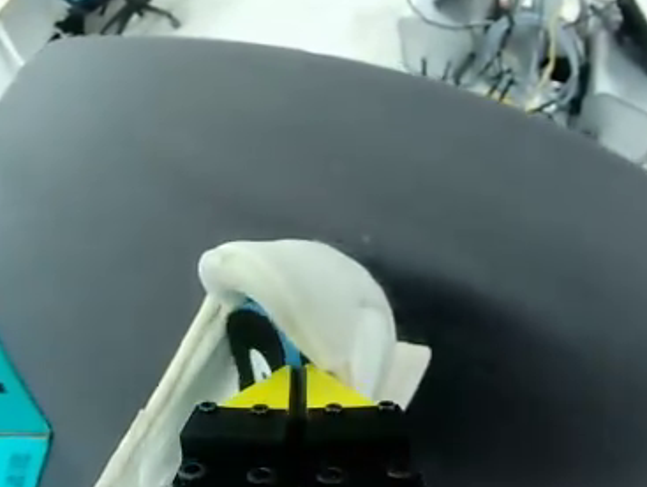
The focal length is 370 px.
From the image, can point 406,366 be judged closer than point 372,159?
Yes

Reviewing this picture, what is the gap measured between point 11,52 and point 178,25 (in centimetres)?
116.8

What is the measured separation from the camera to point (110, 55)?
14.66 inches

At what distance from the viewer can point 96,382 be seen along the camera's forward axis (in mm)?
227

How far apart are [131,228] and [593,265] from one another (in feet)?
1.044

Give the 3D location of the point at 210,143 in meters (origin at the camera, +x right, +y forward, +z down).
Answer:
(-0.086, 0.268, -0.076)

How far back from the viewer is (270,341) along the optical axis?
13.3 centimetres

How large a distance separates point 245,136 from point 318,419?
8.66 inches

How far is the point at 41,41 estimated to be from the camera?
1.877m

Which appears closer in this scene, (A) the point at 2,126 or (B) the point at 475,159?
(B) the point at 475,159

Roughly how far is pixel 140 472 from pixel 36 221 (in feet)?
1.064

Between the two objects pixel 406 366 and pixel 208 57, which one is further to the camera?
pixel 208 57

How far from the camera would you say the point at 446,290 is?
0.632 feet

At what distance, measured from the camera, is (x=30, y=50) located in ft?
6.027

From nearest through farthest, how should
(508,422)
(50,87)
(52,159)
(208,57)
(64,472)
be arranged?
(508,422) < (64,472) < (208,57) < (52,159) < (50,87)

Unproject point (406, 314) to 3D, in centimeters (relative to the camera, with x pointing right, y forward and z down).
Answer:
(4.5, 19.4, 3.8)

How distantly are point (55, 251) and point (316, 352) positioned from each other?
0.968 feet

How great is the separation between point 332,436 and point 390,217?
0.496 feet

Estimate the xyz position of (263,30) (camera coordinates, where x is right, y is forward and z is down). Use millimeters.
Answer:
(-256, 1441, -939)

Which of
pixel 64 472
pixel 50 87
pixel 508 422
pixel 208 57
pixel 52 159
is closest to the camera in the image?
pixel 508 422

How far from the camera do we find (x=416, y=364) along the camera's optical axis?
17.5cm

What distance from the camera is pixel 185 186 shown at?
0.261 m

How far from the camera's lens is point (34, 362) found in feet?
0.819
